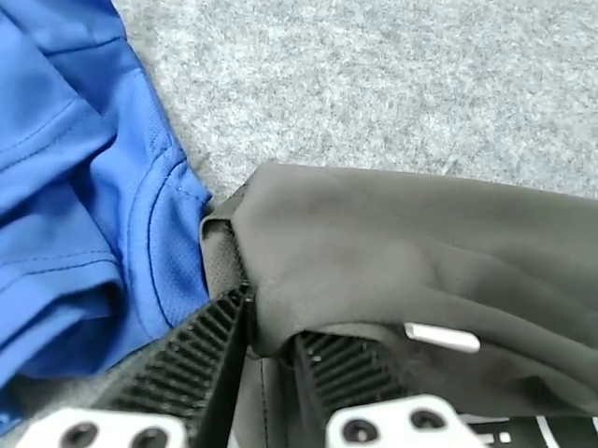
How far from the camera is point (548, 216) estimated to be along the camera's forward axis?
0.15 m

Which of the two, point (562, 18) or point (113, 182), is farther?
point (562, 18)

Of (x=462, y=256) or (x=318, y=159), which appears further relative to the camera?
(x=318, y=159)

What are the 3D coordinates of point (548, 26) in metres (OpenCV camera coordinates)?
(0.121, -0.089, 0.197)

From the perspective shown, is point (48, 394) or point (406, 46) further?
point (406, 46)

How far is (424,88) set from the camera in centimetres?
18.7

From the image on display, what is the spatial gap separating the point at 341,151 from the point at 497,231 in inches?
2.62

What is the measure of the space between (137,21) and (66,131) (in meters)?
0.08

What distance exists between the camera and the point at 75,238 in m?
0.14

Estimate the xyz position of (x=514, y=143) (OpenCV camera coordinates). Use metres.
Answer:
(0.094, -0.031, 0.178)

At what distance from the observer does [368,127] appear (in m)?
0.18

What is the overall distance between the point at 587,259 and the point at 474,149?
0.191 feet

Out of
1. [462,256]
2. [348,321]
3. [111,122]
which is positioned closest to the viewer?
[348,321]

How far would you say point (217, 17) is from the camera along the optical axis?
0.657 ft

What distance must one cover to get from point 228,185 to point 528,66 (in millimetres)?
143

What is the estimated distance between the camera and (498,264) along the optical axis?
0.466 ft

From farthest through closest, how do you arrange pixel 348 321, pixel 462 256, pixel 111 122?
pixel 111 122, pixel 462 256, pixel 348 321

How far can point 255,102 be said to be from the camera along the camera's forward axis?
0.607 ft

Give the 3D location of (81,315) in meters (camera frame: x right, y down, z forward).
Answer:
(-0.057, 0.027, 0.118)

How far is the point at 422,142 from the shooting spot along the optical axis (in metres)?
0.18

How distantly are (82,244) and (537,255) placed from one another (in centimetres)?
15.4

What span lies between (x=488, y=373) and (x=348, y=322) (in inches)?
2.05

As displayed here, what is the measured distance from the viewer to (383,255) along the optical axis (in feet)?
0.44
